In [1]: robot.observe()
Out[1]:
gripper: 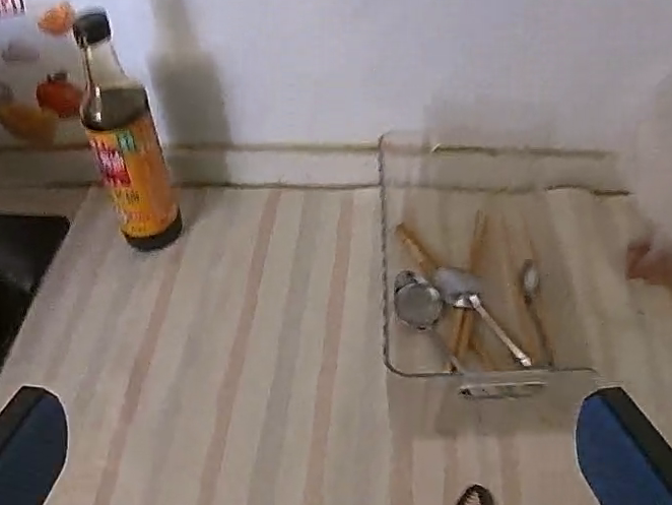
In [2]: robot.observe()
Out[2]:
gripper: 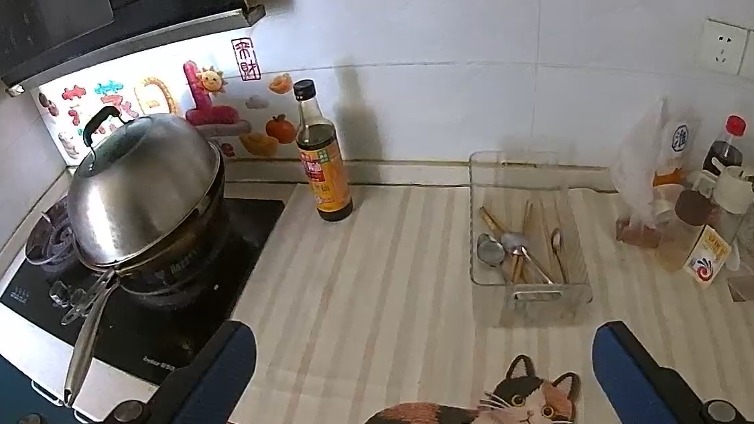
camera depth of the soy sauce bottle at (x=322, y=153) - 0.603 m
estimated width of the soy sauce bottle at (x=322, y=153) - 0.063 m
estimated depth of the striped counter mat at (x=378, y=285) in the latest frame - 0.592 m
